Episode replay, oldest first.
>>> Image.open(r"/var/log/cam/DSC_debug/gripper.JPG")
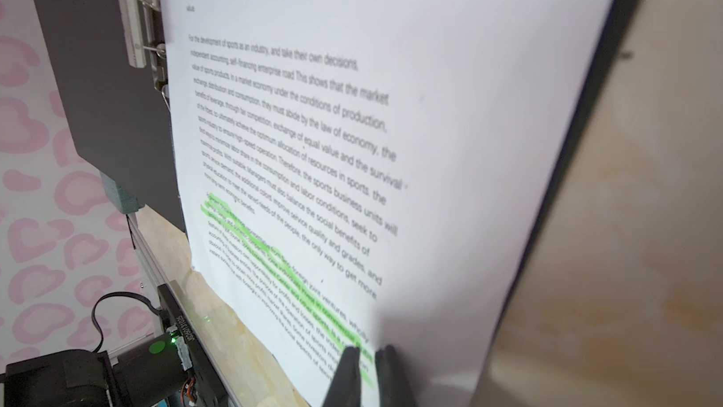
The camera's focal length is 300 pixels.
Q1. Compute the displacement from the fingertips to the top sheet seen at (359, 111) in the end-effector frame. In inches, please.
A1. 0.0 inches to the left, 2.7 inches up, 0.8 inches forward.

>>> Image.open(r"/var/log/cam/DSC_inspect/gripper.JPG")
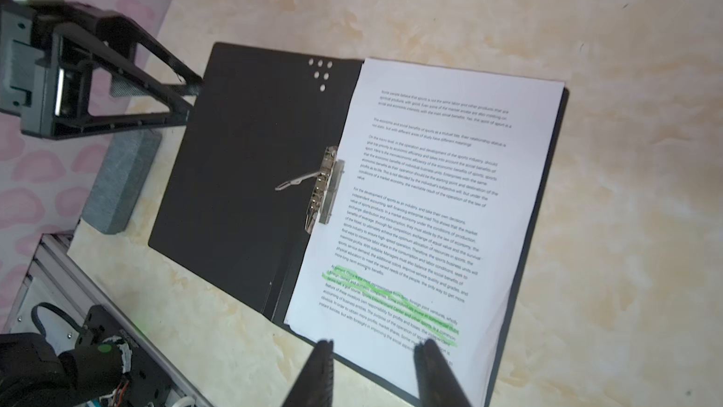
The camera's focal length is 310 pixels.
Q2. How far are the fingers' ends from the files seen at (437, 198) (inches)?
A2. Roughly 9.2 inches.

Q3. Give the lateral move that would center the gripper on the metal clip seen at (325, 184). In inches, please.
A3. 2.0 inches to the left.

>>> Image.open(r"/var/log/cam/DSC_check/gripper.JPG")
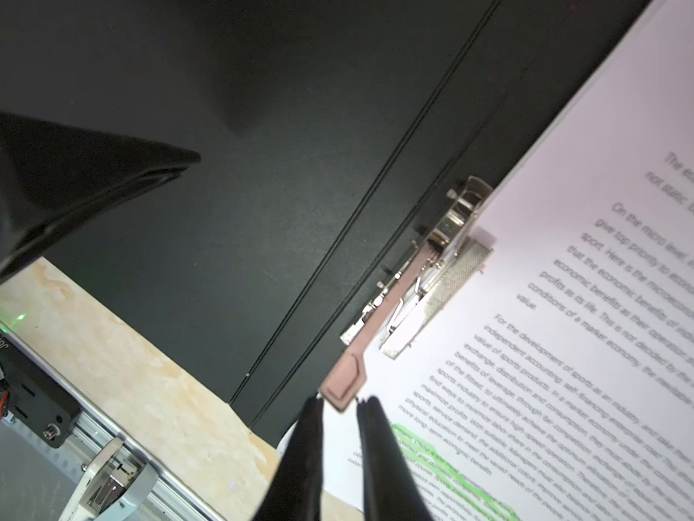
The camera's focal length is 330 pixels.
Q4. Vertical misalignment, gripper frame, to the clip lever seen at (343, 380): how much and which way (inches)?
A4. 0.2 inches up.

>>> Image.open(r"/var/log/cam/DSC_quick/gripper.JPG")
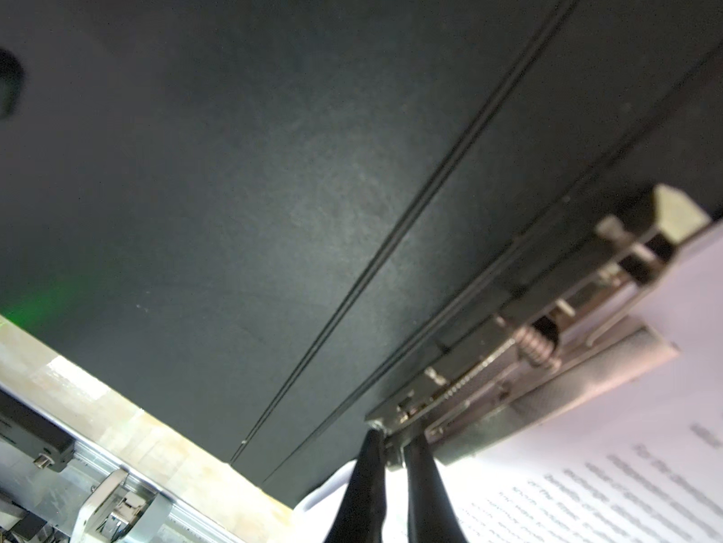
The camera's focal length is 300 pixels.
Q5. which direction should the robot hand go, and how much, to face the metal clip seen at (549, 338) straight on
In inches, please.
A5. 1.3 inches to the right, 1.9 inches up.

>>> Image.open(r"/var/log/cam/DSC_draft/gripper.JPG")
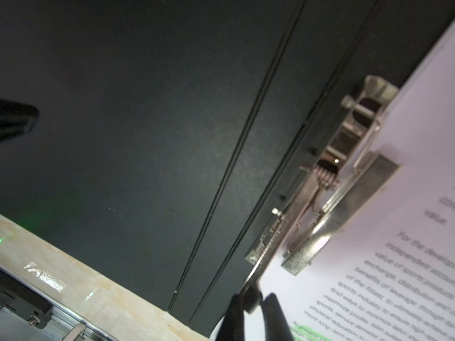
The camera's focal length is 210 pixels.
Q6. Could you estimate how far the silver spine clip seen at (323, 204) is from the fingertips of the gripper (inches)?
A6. Roughly 2.1 inches.

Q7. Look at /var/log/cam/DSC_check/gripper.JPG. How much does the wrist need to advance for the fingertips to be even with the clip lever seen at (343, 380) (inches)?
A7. Roughly 0.3 inches.

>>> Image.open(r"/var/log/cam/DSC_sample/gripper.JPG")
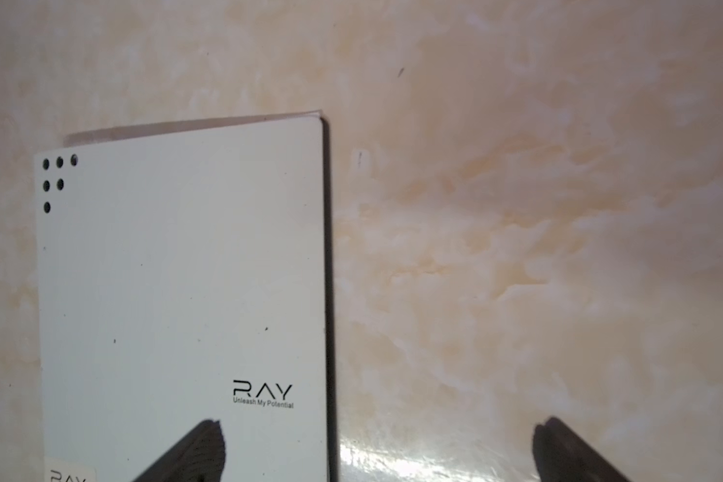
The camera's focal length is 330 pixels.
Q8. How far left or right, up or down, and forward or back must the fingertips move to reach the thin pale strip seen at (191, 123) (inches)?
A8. 4.9 inches to the left, 2.4 inches up, 7.0 inches forward.

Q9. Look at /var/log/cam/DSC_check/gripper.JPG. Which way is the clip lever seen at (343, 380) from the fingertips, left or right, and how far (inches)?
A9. 0.1 inches to the right.

